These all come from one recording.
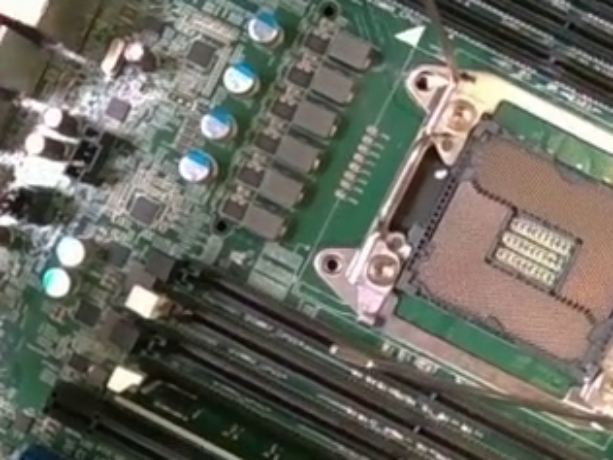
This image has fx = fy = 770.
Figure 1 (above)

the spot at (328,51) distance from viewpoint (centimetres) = 20.6
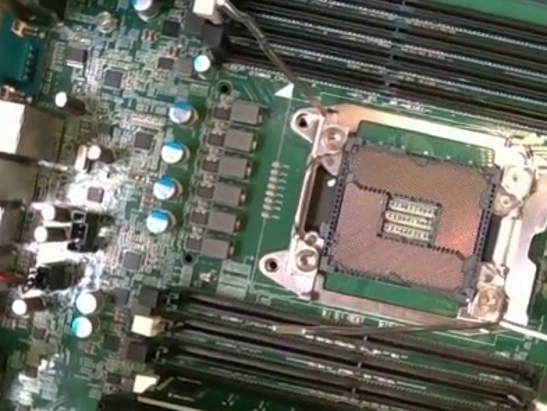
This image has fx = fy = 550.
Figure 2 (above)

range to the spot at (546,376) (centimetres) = 18.2
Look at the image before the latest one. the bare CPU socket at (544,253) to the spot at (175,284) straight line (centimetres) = 10.2
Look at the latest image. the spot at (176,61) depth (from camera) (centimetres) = 21.8
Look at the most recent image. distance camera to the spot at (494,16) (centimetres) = 20.4
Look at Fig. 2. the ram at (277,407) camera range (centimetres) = 19.4
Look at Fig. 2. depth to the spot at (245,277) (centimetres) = 21.2
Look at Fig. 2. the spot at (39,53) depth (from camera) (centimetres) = 22.2
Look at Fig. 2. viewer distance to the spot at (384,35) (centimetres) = 20.7
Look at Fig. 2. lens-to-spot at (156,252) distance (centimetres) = 21.7
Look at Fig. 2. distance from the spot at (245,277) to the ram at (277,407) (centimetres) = 5.0
